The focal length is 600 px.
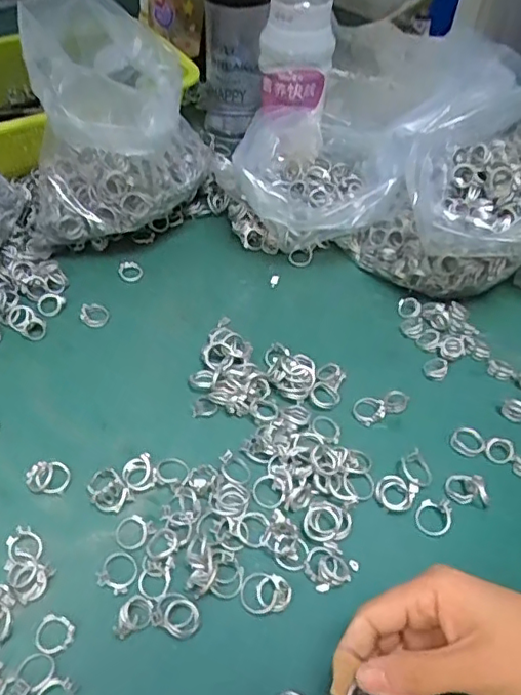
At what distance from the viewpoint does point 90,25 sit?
1.645 feet

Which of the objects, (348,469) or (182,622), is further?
(348,469)

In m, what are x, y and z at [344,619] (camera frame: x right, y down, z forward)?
(0.047, 0.154, 0.339)

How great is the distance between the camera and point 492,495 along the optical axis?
0.402m

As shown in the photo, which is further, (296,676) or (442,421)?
(442,421)

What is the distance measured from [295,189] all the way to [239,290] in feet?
0.370

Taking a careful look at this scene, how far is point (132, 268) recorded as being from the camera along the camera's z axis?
0.531m

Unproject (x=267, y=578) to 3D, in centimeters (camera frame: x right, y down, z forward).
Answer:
(0.4, 13.6, 34.9)

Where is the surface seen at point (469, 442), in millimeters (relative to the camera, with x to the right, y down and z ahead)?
(145, 67, 428)

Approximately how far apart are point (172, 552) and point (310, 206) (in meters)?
0.328

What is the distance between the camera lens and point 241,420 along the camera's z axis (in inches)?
16.92

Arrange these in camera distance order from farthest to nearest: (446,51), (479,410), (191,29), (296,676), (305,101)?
(191,29)
(446,51)
(305,101)
(479,410)
(296,676)

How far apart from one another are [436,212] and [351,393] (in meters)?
0.147

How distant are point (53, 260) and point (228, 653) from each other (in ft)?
1.152

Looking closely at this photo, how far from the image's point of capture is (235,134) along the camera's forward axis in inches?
26.98

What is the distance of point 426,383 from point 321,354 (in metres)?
0.082

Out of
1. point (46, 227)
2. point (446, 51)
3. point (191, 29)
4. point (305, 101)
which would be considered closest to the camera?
point (46, 227)

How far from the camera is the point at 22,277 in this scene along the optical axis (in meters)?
0.496

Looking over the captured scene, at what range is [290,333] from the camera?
48.3 cm

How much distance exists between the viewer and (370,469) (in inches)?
15.95

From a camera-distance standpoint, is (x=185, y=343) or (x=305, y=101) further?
(x=305, y=101)

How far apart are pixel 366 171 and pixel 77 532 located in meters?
0.398

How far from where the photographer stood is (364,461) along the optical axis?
41.2 cm
